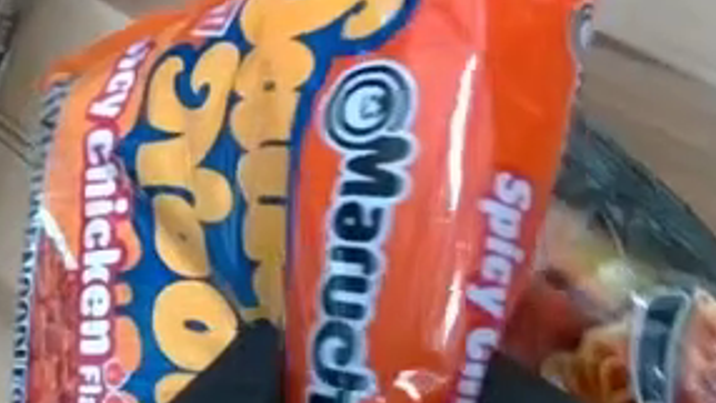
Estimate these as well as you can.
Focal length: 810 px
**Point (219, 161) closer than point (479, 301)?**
no

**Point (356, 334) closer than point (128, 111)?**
yes

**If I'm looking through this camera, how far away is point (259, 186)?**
9.3 cm

